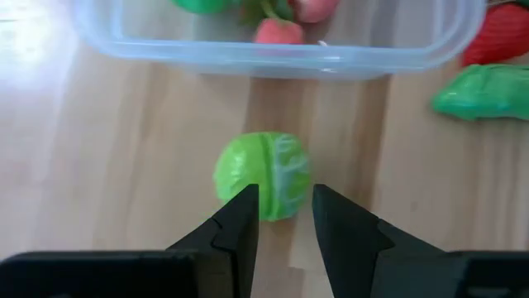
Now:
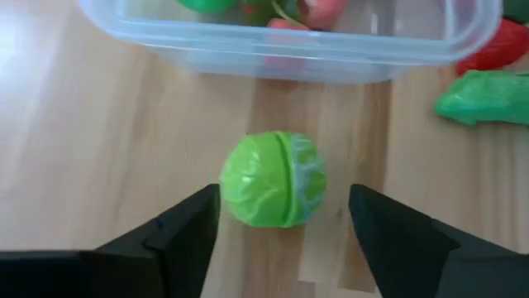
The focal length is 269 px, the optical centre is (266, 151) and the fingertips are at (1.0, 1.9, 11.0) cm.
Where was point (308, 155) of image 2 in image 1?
[291, 156]
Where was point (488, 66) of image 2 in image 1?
[493, 59]
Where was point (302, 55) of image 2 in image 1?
[288, 65]
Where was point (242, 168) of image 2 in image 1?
[230, 168]
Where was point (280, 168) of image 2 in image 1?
[262, 170]
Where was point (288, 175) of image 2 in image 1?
[270, 176]
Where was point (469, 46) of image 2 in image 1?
[447, 53]
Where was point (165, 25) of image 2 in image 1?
[161, 44]
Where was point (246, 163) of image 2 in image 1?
[233, 164]
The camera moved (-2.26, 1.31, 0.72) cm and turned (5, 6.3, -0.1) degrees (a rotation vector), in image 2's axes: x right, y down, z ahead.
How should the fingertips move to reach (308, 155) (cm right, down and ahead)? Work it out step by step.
Same point in image 1: (291, 156)
Lens distortion: small
Corrected for the turn = (291, 156) rotated by (-5, -6.3, 0.1) degrees = (261, 180)
Parallax in x = 261 - 308 = -47 px
Pixels from centre = 261 - 266 = -5 px
Depth = (focal length * move right - pixels from centre * move ahead) / parallax = (269 * (-2.26) - (-5) * 0.72) / (-47) = (-607.94 - (-3.6)) / (-47) = -604.34 / (-47) = 12.9 cm
Right of the camera = (x - centre x) * depth / focal length = (308 - 266) * 12.9 / 269 = 2.0 cm
Down from the camera = (y - centre y) * depth / focal length = (155 - 151) * 12.9 / 269 = 0.2 cm
From the fingertips = (right, down, depth) - fingertips = (2.0, 0.2, 12.9) - (1.0, 1.9, 11.0) = (1.0, -1.7, 1.9) cm
Is that point where the fingertips would close? no
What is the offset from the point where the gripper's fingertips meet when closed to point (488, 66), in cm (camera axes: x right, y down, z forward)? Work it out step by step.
Same point in image 1: (493, 59)
Lens distortion: small
Corrected for the turn = (493, 59) rotated by (-5, -6.3, 0.1) degrees = (442, 91)
Parallax in x = 442 - 488 = -46 px
Pixels from centre = 442 - 266 = 176 px
Depth = (focal length * move right - pixels from centre * move ahead) / parallax = (269 * (-2.26) - 176 * 0.72) / (-46) = (-607.94 - 126.72) / (-46) = -734.66 / (-46) = 16.0 cm
Right of the camera ~ 13.4 cm
Down from the camera ~ -5.1 cm
From the fingertips = (right, down, depth) - fingertips = (13.4, -5.1, 16.0) - (1.0, 1.9, 11.0) = (12.4, -7.0, 5.0) cm
Is that point where the fingertips would close? no
